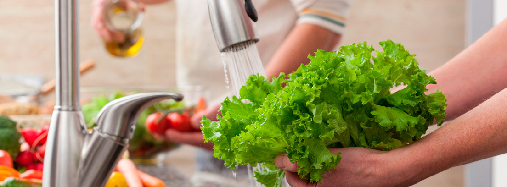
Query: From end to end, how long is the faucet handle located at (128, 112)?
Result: 11.0 cm
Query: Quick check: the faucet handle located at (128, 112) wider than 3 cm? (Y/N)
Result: Y
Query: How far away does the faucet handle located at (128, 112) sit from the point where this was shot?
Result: 81.8 cm
